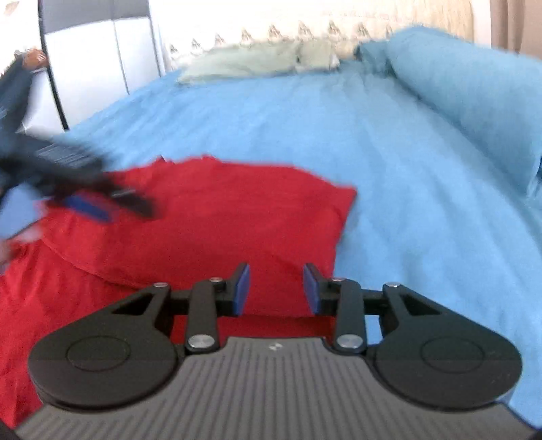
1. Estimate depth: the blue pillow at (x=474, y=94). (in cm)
I'd estimate 29.4 cm.
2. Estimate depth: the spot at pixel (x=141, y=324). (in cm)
I'd estimate 6.1 cm.
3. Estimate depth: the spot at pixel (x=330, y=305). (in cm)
I'd estimate 9.2 cm.
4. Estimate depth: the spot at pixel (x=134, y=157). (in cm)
I'd estimate 37.6 cm.
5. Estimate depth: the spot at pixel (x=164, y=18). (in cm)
I'd estimate 106.7 cm.
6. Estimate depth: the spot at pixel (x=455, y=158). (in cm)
I'd estimate 27.7 cm.
